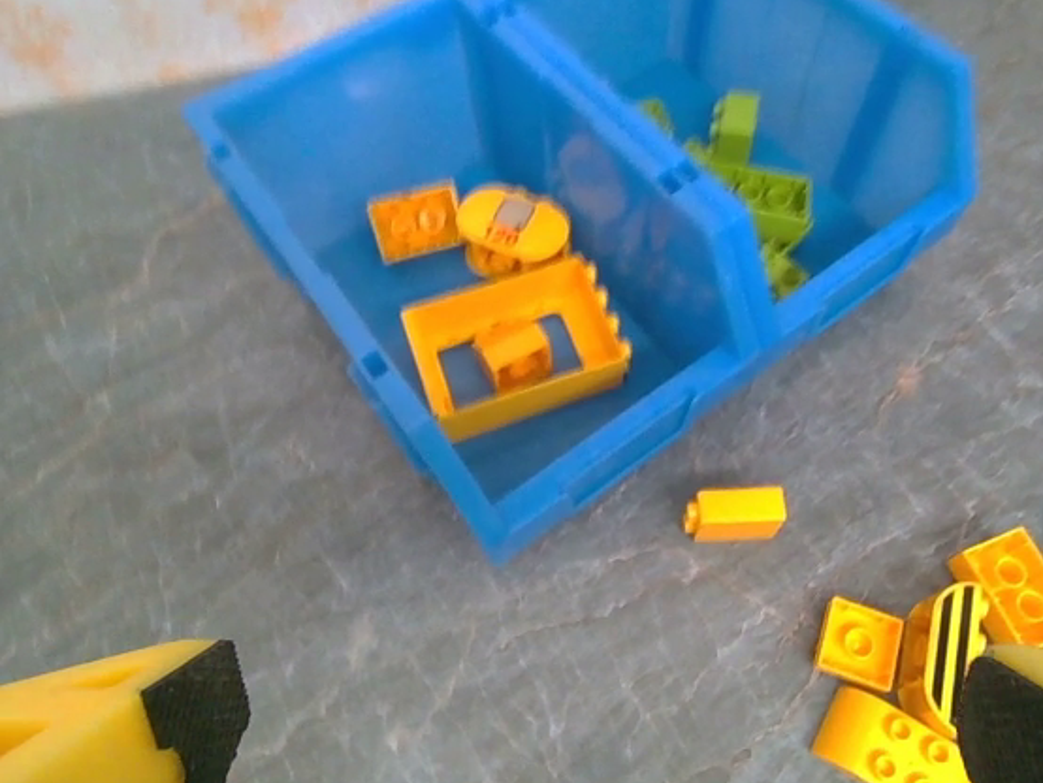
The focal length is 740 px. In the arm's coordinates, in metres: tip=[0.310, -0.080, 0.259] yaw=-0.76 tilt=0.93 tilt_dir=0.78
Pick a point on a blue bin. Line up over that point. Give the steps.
Blue bin: pixel (567, 486)
Where the gripper would land: (590, 751)
Gap right in the image ≈ -0.010 m
Gap up in the image ≈ 0.099 m
Image right, in the arm's axes = (cos(yaw), sin(yaw)) = (cos(-0.76), sin(-0.76)) = (0.725, -0.689)
Image up, in the arm's axes = (-sin(yaw), cos(yaw)) = (0.689, 0.725)
Move = gap right × image right + gap up × image up = -0.010 × (0.725, -0.689) + 0.099 × (0.689, 0.725) = (0.061, 0.079) m
New position = tip + move = (0.310, -0.080) + (0.061, 0.079) = (0.371, -0.001) m
Distance to move = √(0.061² + 0.079²) = 0.100 m
Lined up before the move (within 0.02 m)? 0.100 ≥ 0.02, so no
